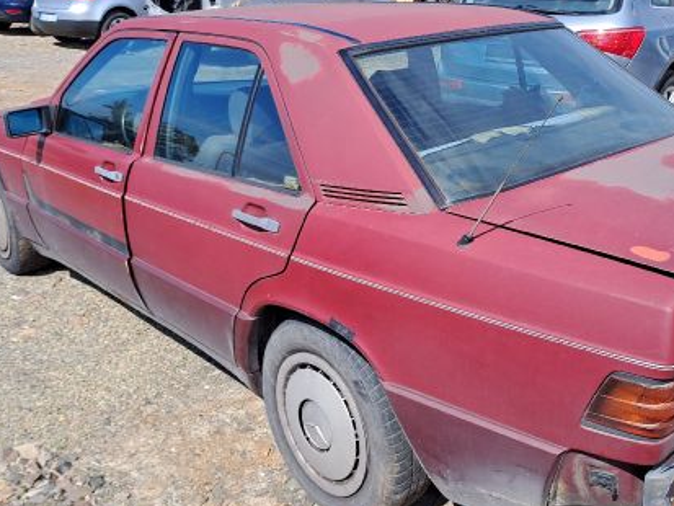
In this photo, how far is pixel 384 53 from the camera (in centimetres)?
279

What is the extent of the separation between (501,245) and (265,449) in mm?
1525

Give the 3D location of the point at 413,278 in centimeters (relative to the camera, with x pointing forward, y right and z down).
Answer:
(224, 21, 7)

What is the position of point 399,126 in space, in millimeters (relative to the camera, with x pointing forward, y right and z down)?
(2540, 194, -396)

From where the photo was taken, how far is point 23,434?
342 centimetres

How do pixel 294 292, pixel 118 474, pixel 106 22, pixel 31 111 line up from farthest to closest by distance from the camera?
pixel 106 22 > pixel 31 111 > pixel 118 474 > pixel 294 292

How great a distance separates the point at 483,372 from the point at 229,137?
1.38 m

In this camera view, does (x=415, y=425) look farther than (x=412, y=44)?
No

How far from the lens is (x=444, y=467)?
93.0 inches

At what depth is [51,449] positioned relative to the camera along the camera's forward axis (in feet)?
10.9

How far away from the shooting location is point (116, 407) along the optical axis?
3595 mm

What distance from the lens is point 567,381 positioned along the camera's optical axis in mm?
1965

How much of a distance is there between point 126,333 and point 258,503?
162cm

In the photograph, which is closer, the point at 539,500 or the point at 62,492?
the point at 539,500

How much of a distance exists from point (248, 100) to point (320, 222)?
660 mm

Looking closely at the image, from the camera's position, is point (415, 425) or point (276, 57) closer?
point (415, 425)

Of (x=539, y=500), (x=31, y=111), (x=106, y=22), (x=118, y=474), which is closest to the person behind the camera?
(x=539, y=500)

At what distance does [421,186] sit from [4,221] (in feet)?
10.9

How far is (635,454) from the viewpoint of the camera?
76.2 inches

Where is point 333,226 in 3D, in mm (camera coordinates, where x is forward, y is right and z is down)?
(2493, -9, -82)

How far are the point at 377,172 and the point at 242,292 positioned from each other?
0.74m

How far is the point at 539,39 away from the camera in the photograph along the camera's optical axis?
3309 millimetres

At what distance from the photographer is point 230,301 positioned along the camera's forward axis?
2967 millimetres
